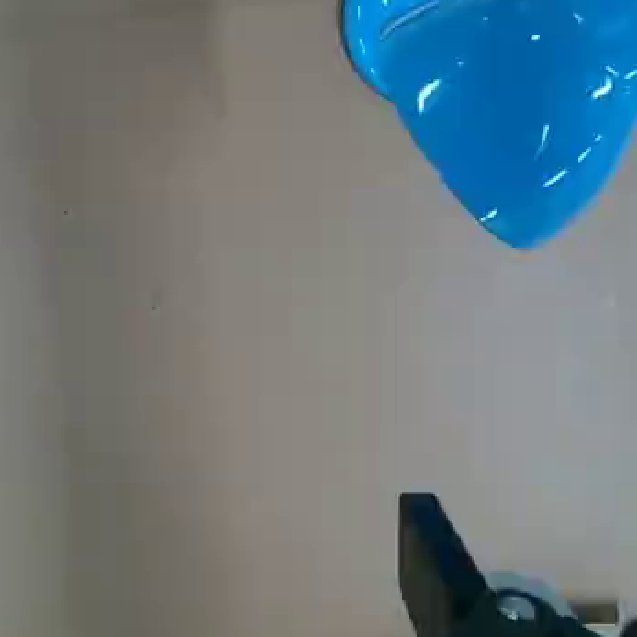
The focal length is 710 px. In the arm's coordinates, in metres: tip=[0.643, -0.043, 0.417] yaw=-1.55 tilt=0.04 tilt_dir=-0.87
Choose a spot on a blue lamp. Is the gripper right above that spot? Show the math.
Blue lamp: pixel (520, 81)
Where the gripper would land: (210, 273)
Offset right in the picture ~ 0.109 m
Offset up in the picture ~ 0.103 m
Picture right, in the arm's axes = (cos(yaw), sin(yaw)) = (cos(-1.55), sin(-1.55)) = (0.021, -1.000)
Picture up, in the arm's axes = (-sin(yaw), cos(yaw)) = (1.000, 0.021)
Move = offset right * picture right + offset up * picture up = 0.109 * (0.021, -1.000) + 0.103 * (1.000, 0.021) = (0.105, -0.107) m
Goal = tip + move = (0.643, -0.043) + (0.105, -0.107) = (0.748, -0.150) m
Length of the move = sqrt(0.105**2 + (-0.107)**2) = 0.150 m
Lined up (within 0.02 m)? 0.150 >= 0.02, so no
